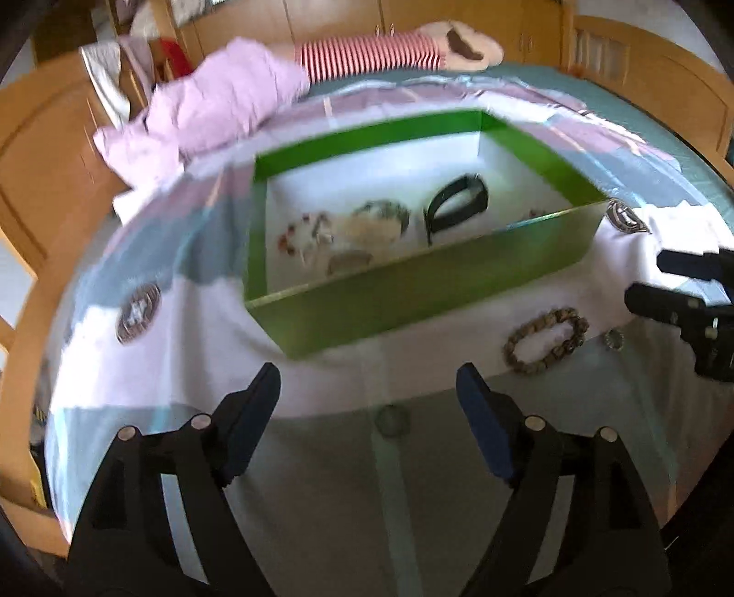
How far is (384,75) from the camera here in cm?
70.0

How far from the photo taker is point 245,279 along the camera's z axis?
14.7 cm

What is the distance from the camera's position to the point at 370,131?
0.265 metres

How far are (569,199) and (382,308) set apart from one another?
20.1 cm

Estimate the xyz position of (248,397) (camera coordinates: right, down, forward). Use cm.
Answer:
(-4.0, 3.6, 8.5)

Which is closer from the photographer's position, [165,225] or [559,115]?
[165,225]

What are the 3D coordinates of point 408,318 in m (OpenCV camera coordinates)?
(0.027, 0.017, 0.186)

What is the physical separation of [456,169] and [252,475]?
36.0 centimetres

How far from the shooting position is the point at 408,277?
15.2 cm

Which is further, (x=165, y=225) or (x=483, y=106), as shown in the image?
(x=483, y=106)

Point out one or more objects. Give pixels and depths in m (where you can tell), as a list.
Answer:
- bedspread (192, 381): 0.177 m
- green box (413, 294): 0.166 m
- beaded bracelet (546, 340)
- black watch (456, 202)

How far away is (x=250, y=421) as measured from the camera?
80mm

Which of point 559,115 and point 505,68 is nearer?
point 559,115

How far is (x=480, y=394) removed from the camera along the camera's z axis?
8.6cm

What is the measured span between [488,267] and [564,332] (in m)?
0.083

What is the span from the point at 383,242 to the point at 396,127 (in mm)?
174

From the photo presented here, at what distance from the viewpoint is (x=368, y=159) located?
29.0 cm

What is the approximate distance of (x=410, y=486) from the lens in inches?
5.19
